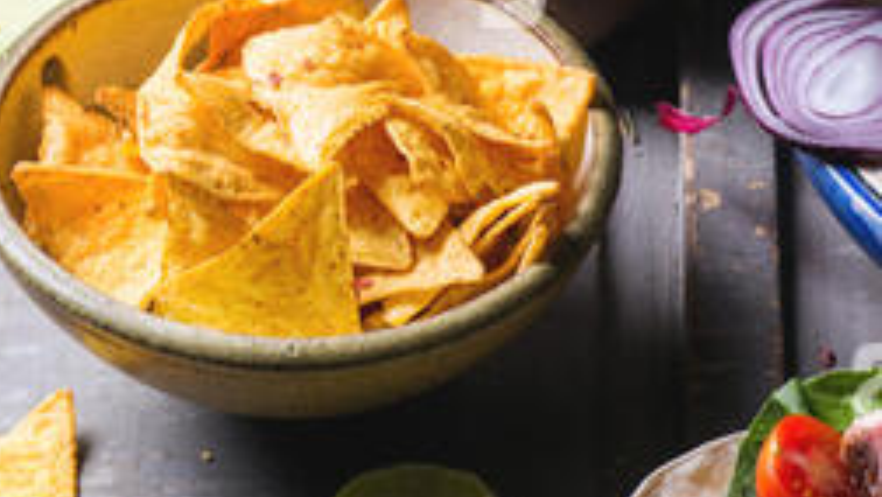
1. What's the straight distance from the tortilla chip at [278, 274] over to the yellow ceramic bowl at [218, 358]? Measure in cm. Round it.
3
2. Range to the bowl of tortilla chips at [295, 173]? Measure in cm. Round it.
90
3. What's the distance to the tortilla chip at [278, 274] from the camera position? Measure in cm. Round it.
86
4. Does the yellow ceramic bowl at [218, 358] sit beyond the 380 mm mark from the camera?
yes
